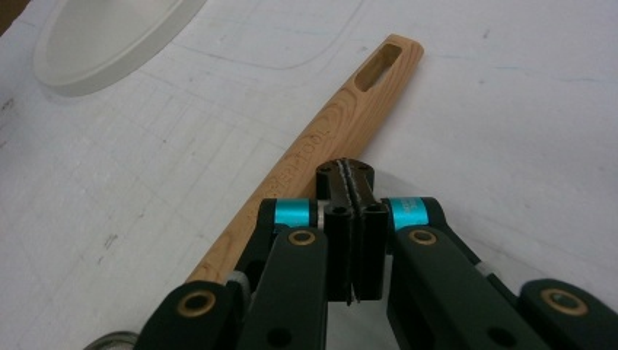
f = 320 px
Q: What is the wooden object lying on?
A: A white, marked surface
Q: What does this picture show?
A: A black robot gripper with its jaws together is in front of a wooden handle on a scuffed white surface, with part of a round white object at the top left.
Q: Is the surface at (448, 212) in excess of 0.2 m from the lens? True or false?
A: false
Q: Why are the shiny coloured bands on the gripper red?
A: The shiny bands on the gripper are blue, not red.
